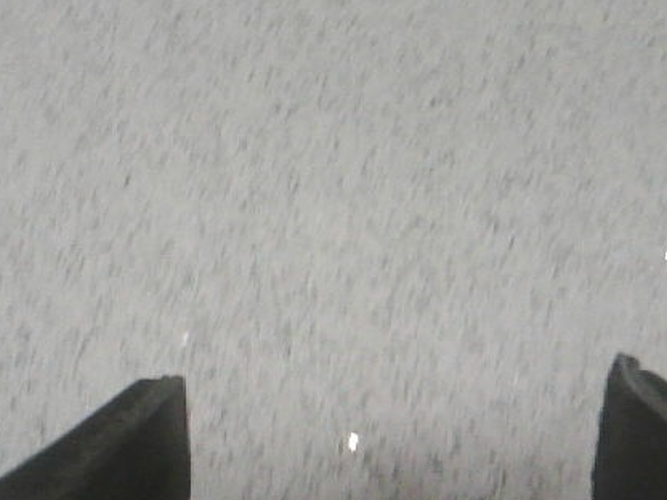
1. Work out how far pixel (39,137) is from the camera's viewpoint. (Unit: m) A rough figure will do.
Somewhere near 0.33m.
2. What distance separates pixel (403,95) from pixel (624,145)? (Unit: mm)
About 92mm, straight-line.
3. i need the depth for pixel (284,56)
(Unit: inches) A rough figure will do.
About 13in.
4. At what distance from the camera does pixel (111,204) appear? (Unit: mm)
Approximately 313mm.
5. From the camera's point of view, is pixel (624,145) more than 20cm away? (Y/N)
Y
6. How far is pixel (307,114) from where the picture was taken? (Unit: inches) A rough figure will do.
13in.
